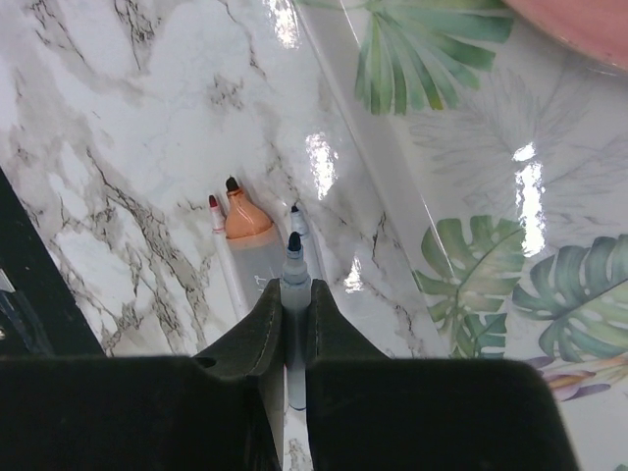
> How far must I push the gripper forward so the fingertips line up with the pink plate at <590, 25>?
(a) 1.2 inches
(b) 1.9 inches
(a)
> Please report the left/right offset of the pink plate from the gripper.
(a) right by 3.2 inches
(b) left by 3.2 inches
(a)
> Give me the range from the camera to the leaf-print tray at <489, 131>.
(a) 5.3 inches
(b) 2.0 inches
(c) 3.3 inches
(a)
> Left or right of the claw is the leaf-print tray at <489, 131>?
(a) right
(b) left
(a)
